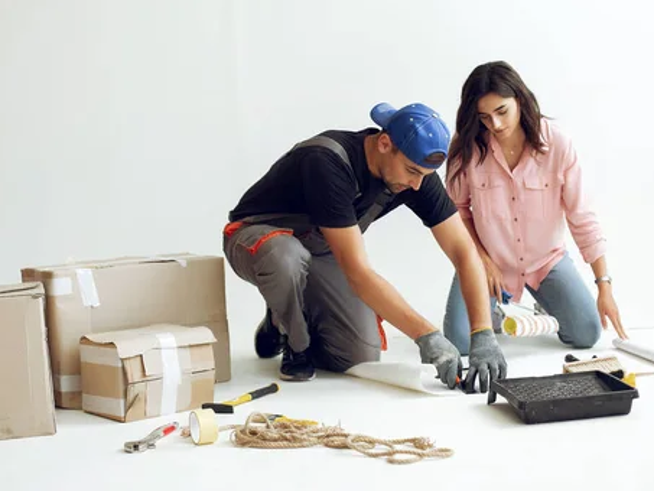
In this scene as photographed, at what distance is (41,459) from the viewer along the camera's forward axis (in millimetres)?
2245

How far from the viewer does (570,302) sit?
11.4 feet

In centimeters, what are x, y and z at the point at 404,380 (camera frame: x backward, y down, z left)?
(-284, 43, -25)

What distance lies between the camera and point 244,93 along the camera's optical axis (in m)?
4.23

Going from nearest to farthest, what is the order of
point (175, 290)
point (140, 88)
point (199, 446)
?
point (199, 446) → point (175, 290) → point (140, 88)

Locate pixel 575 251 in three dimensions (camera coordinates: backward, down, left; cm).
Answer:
(-459, 3, -129)

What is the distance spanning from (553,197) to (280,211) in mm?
1090

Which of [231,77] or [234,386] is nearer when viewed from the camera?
[234,386]

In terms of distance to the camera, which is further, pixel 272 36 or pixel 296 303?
pixel 272 36

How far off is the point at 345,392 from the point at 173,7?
221 cm

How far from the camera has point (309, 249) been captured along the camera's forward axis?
3196mm

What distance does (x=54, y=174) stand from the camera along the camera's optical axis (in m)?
4.12

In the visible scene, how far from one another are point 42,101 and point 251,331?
143 centimetres

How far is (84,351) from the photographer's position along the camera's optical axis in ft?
8.72

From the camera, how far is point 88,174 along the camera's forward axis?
4.14m

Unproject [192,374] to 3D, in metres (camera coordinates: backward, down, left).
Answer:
(-2.66, 0.39, 0.40)

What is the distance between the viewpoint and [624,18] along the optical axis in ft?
15.1

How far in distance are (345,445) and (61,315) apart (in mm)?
1026

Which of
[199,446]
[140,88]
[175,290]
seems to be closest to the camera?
[199,446]

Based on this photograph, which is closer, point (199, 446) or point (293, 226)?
point (199, 446)

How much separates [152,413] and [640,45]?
3.32m

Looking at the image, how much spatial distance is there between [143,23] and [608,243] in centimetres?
257

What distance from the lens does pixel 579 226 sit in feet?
11.2
